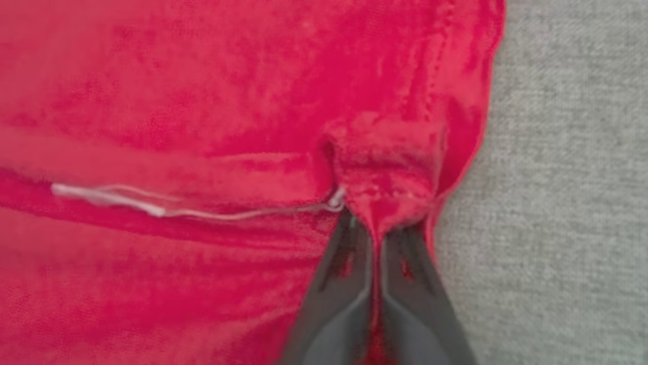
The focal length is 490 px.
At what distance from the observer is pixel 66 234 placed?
0.373 ft

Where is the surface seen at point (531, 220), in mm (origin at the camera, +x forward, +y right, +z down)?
(92, 40, 7)

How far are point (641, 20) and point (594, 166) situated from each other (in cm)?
3.5

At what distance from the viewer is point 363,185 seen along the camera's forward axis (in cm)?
9.6

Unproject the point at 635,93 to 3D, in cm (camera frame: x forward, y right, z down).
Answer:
(9.3, 6.2, -1.8)

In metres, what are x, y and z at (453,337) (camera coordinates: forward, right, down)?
(0.070, 0.019, 0.022)

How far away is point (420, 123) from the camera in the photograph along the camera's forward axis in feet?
0.311

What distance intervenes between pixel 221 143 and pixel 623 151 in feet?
0.273

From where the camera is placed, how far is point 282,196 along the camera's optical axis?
102 mm

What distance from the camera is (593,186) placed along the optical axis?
9.1 cm

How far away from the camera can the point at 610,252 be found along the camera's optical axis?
87mm

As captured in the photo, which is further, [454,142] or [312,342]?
[454,142]

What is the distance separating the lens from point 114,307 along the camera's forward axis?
0.354ft

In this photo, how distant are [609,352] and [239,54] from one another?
9.8 cm

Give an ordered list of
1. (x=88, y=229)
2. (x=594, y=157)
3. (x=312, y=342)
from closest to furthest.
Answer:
(x=312, y=342) → (x=594, y=157) → (x=88, y=229)

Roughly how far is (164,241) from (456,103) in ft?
0.223

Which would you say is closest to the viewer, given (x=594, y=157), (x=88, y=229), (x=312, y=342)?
(x=312, y=342)

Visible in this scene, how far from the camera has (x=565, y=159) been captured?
0.093 m

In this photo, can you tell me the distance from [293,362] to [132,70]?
3.38 inches

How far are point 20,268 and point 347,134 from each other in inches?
3.19

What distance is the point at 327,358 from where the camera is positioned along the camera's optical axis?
69mm

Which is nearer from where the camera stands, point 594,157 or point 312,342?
point 312,342

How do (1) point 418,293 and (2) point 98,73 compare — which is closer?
(1) point 418,293
